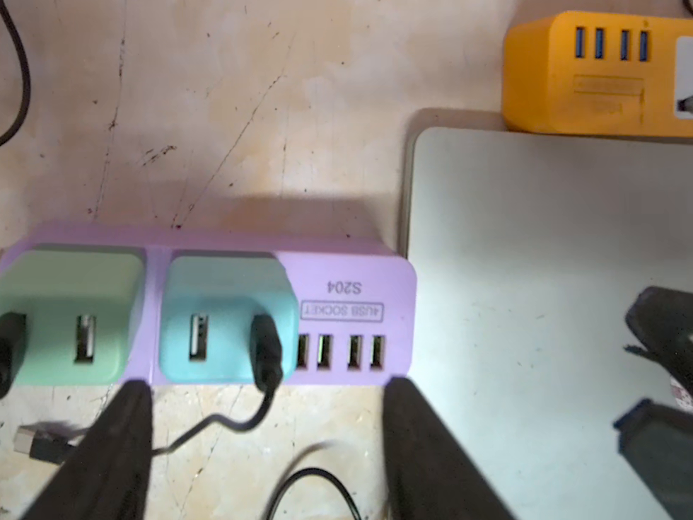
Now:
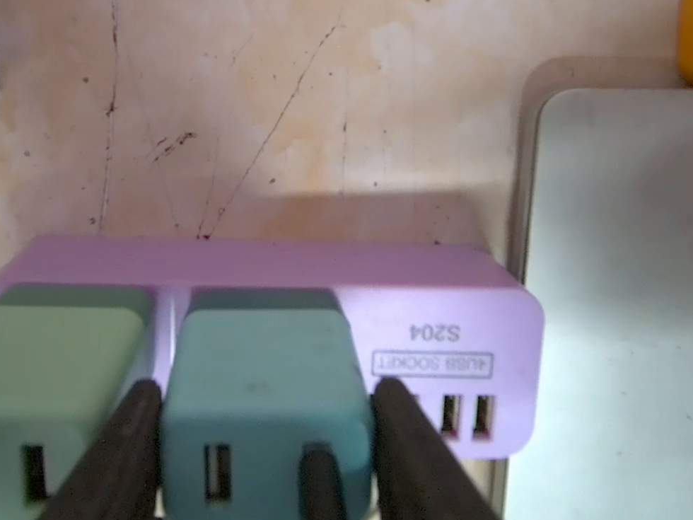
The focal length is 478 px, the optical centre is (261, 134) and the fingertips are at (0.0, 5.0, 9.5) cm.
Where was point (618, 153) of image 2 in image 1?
[465, 171]
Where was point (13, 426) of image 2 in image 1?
[73, 303]
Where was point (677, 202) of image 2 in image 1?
[503, 207]
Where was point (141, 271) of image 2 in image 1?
[135, 239]
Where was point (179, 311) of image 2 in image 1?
[164, 262]
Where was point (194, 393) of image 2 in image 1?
[184, 285]
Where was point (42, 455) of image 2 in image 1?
[88, 327]
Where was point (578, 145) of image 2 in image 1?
[440, 165]
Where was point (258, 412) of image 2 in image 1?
[226, 294]
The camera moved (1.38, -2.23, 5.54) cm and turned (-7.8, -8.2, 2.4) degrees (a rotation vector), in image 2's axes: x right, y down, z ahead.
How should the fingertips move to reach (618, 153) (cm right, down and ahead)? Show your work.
Same point in image 1: (465, 171)
Lens distortion: small
Corrected for the turn = (465, 171) rotated by (7.8, 8.2, -2.4) degrees = (552, 95)
Shift in x = 552 - 618 = -66 px
Pixels from centre = 552 - 261 = 291 px
Depth = (focal length * move right - pixels from centre * move ahead) / shift = (478 * 1.38 - 291 * 5.54) / (-66) = (659.64 - 1612.14) / (-66) = -952.5 / (-66) = 14.4 cm
Right of the camera = (x - centre x) * depth / focal length = (618 - 261) * 14.4 / 478 = 10.8 cm
Down from the camera = (y - centre y) * depth / focal length = (153 - 134) * 14.4 / 478 = 0.6 cm
From the fingertips = (right, down, depth) - fingertips = (10.8, 0.6, 14.4) - (0.0, 5.0, 9.5) = (10.8, -4.4, 4.9) cm
Between the fingers? no
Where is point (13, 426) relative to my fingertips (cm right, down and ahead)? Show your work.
Same point in image 1: (73, 303)
Lens distortion: small
Corrected for the turn = (73, 303) rotated by (7.8, 8.2, -2.4) degrees = (159, 233)
Shift in y = 233 - 426 = -193 px
Pixels from centre = 233 - 134 = 99 px
Depth = (focal length * move down - pixels from centre * move ahead) / shift = (478 * (-2.23) - 99 * 5.54) / (-193) = (-1065.94 - 548.46) / (-193) = -1614.4 / (-193) = 8.4 cm
Right of the camera ≈ -4.4 cm
Down from the camera ≈ 4.8 cm
From the fingertips = (right, down, depth) - fingertips = (-4.4, 4.8, 8.4) - (0.0, 5.0, 9.5) = (-4.4, -0.2, -1.1) cm
Between the fingers? maybe
